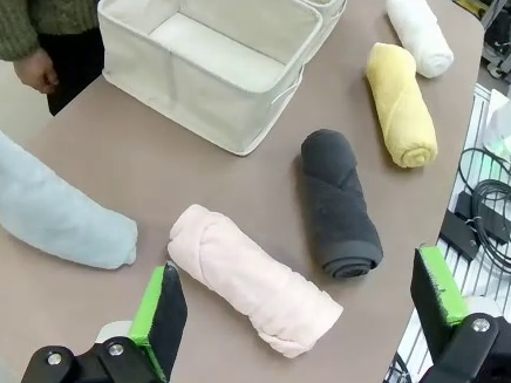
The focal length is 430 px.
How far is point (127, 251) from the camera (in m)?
0.49
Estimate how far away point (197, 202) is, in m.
0.57
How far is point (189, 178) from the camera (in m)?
0.59
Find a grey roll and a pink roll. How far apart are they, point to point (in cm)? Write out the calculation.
Grey roll: at (336, 204), depth ≈ 53.1 cm
Pink roll: at (254, 279), depth ≈ 45.0 cm
Offset in the image plane ≈ 12.7 cm
Depth offset = 53.1 - 45.0 = 8.1 cm
Distance = √(offset in the image plane² + depth offset²) = √(12.7² + 8.1²) = 15.1 cm
